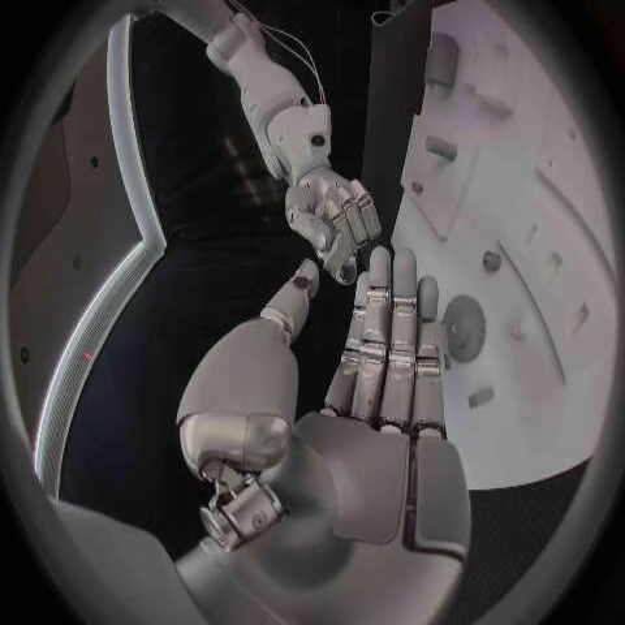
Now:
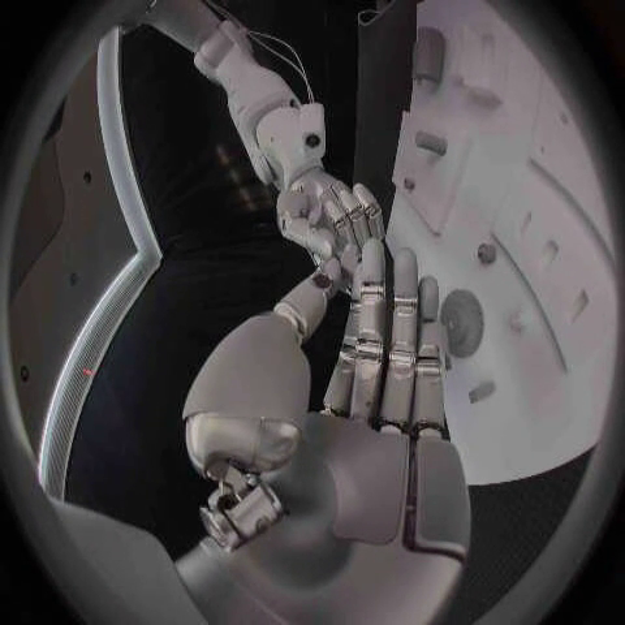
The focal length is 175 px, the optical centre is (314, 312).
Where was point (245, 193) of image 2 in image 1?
[251, 186]
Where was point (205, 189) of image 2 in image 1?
[211, 180]
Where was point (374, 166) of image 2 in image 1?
[382, 167]
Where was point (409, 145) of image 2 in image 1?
[419, 148]
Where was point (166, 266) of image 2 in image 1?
[170, 254]
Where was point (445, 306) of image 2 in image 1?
[448, 310]
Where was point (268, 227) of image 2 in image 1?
[274, 221]
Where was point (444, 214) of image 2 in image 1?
[451, 219]
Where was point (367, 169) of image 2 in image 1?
[375, 170]
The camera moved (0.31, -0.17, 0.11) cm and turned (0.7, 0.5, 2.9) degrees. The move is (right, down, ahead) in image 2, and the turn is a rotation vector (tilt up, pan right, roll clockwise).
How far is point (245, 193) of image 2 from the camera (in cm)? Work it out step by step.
Same point in image 1: (251, 186)
Lens distortion: too large to triangulate
Depth: about 112.9 cm
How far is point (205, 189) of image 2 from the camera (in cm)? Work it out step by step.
Same point in image 1: (211, 180)
Lens distortion: too large to triangulate
Depth: about 107.9 cm
